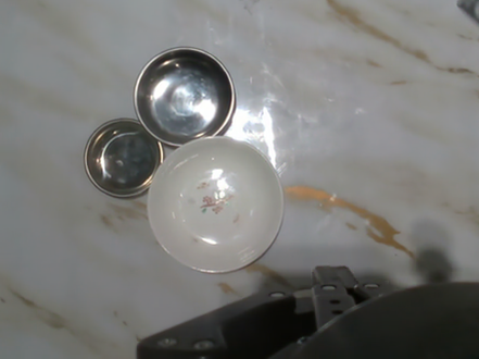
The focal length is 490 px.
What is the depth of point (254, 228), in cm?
38.0
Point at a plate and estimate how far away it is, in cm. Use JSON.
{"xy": [215, 206], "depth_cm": 38.1}
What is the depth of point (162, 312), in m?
0.38
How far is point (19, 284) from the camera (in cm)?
38.5
